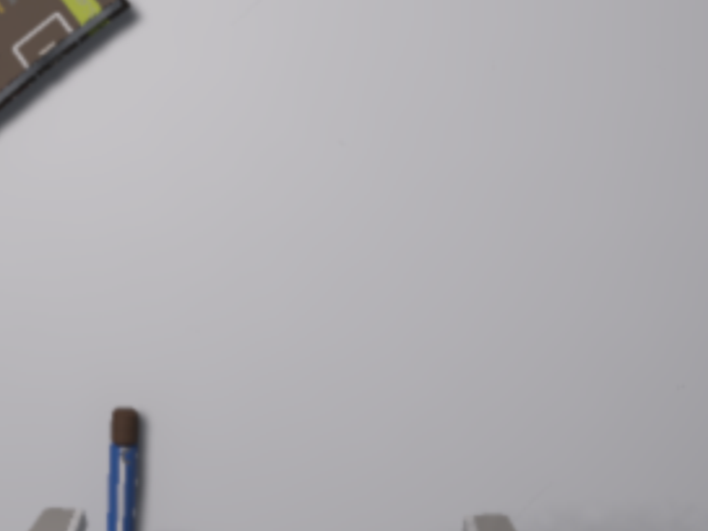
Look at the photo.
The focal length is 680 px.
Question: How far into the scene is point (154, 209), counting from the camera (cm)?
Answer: 16.3 cm

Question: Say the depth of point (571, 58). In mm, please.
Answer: 179 mm

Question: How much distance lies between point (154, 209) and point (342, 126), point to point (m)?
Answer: 0.052 m

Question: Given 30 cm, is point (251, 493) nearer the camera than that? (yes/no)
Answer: yes

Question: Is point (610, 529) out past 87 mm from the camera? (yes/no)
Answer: yes

